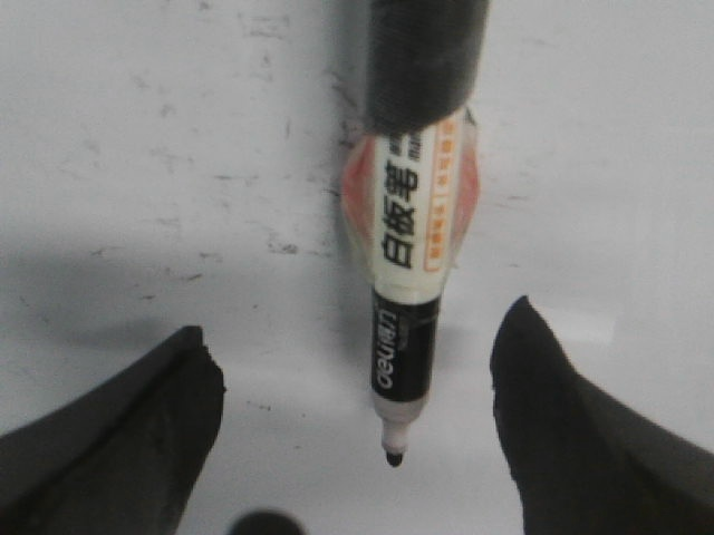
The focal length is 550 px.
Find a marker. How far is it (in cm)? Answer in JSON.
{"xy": [409, 181], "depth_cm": 9.7}
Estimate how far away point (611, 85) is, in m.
0.114
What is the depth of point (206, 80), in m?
0.118
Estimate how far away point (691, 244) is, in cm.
13.3
